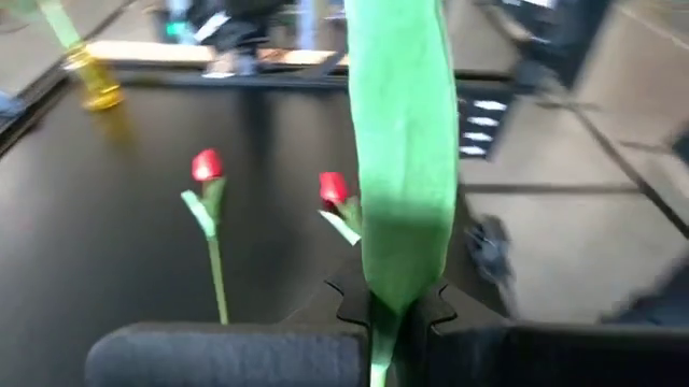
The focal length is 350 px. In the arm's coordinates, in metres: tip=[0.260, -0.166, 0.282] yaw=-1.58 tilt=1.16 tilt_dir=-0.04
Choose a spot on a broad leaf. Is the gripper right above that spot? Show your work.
Broad leaf: at (404, 161)
Spot straight below the gripper: (379, 257)
Gap right in the picture ≈ -0.002 m
Gap up in the picture ≈ -0.012 m (as if seen from straight overhead; perspective puts the point's pixel above the landing spot)
Picture right, in the arm's axes = (cos(yaw), sin(yaw)) = (cos(-1.58), sin(-1.58)) = (-0.009, -1.000)
Picture up, in the arm's axes = (-sin(yaw), cos(yaw)) = (1.000, -0.009)
Move = gap right × picture right + gap up × picture up = -0.002 × (-0.009, -1.000) + (-0.012) × (1.000, -0.009) = (-0.012, 0.002) m
New position = tip + move = (0.260, -0.166) + (-0.012, 0.002) = (0.248, -0.164) m
Length of the move = √((-0.012)² + 0.002²) = 0.012 m
Lined up (within 0.02 m)? 0.012 < 0.02, so yes
